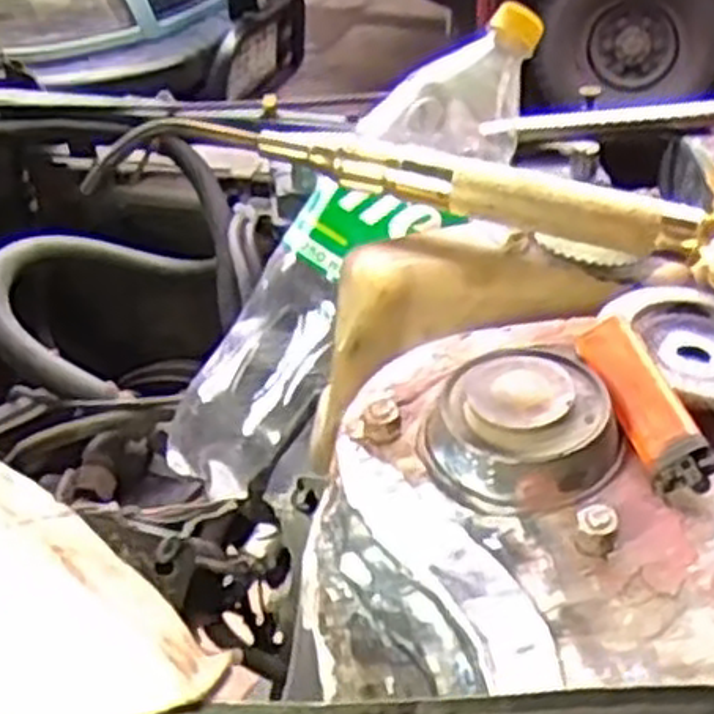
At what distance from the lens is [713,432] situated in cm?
39.9

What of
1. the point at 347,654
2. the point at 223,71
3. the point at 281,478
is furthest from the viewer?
the point at 223,71

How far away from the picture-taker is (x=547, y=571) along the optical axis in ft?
1.155

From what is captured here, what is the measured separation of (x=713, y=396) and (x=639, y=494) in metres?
0.055

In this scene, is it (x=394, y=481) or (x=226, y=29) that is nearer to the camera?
(x=394, y=481)

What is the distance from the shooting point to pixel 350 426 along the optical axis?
0.413m

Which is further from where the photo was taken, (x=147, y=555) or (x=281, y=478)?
(x=281, y=478)

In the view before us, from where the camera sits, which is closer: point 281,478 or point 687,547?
point 687,547

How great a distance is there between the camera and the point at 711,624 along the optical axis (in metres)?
0.336

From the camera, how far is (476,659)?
34.0cm

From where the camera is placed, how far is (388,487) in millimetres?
382

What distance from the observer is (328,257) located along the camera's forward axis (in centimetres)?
58.3

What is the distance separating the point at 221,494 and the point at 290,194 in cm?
19.6

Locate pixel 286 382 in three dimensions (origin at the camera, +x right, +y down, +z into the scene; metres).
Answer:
(-0.041, 0.015, 0.600)

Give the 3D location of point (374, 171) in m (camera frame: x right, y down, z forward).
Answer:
(0.009, -0.090, 0.496)

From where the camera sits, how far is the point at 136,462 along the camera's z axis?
0.709m

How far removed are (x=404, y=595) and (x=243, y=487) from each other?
24.3cm

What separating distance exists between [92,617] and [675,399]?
27.4 centimetres

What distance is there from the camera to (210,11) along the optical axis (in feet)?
8.505

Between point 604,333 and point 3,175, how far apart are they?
602 millimetres

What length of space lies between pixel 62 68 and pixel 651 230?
76.05 inches

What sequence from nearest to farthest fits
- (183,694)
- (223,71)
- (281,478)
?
1. (183,694)
2. (281,478)
3. (223,71)

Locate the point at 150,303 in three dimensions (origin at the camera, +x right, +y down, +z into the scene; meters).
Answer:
(-0.182, -0.048, 0.924)
